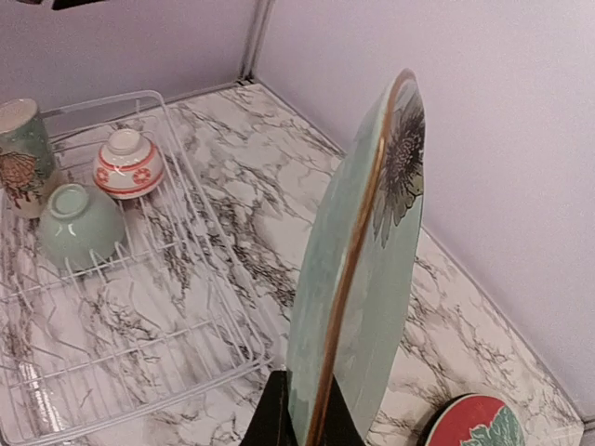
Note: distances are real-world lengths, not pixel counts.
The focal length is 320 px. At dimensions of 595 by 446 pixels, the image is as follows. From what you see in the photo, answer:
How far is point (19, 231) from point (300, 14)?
64.9cm

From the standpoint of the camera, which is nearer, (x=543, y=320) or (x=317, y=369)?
(x=317, y=369)

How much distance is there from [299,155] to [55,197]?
1.383 feet

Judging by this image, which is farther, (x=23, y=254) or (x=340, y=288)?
(x=23, y=254)

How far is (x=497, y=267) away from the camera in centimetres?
49.5

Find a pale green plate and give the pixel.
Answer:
(372,278)

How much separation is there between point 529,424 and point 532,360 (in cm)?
13.0

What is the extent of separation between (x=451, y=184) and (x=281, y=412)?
533mm

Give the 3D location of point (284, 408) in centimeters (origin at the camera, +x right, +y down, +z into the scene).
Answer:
(-0.1, 4.9, 7.5)

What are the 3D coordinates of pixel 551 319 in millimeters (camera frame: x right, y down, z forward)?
(483, 182, 434)

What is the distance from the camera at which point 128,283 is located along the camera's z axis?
0.359 metres

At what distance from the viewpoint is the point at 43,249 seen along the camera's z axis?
0.311 metres

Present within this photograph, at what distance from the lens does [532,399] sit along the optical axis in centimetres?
40.1

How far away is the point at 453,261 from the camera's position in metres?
0.554

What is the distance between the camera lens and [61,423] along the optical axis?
23.5 cm

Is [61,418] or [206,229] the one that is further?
[206,229]

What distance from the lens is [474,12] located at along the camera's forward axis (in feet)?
1.153

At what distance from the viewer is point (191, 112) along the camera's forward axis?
58.8 cm
